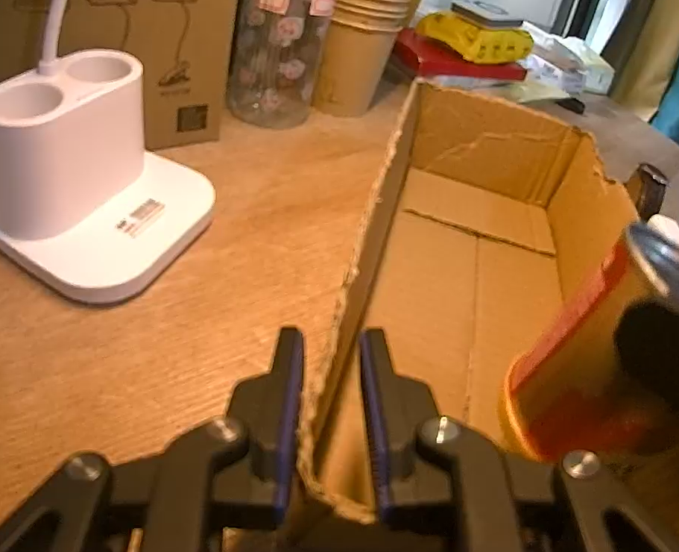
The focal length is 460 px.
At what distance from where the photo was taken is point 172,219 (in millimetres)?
207

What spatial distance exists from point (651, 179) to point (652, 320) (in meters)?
0.269

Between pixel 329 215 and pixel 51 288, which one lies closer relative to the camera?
pixel 51 288

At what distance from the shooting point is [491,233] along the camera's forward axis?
0.871ft

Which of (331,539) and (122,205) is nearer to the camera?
(331,539)

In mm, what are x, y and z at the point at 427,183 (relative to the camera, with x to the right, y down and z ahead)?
(58, -60, 294)

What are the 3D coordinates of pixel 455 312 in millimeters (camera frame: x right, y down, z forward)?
(56, 18, 217)

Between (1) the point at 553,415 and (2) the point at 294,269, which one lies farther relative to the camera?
(2) the point at 294,269

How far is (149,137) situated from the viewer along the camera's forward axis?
25.8 cm

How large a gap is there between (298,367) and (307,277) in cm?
11.7

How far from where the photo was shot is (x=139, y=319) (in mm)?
178

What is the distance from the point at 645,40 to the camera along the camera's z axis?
35.24 inches

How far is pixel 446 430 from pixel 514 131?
24.7cm

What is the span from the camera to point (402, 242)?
0.248 metres

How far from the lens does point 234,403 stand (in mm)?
94

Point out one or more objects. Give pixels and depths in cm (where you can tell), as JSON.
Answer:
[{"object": "can", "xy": [592, 367], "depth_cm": 9.5}, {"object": "open cardboard box", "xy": [481, 255], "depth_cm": 25.2}, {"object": "glass jar", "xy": [276, 54]}]

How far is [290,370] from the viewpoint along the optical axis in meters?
0.102

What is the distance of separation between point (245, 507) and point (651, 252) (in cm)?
9.9
